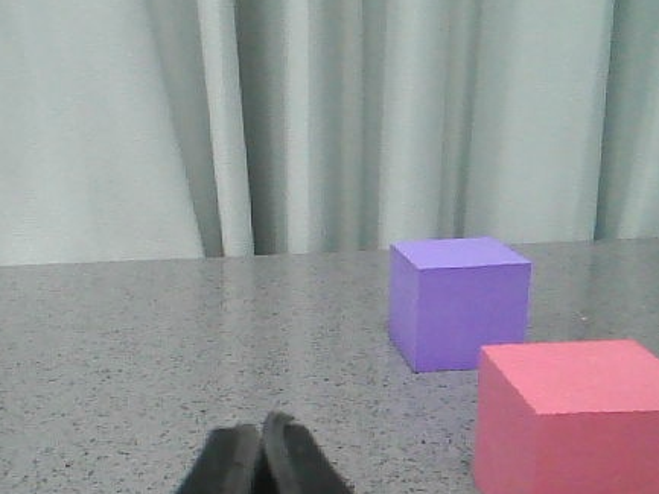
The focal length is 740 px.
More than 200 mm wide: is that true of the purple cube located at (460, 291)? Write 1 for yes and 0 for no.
0

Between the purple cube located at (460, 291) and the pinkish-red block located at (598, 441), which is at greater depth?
The purple cube

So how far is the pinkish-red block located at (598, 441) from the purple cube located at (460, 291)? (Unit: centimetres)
16.6 cm

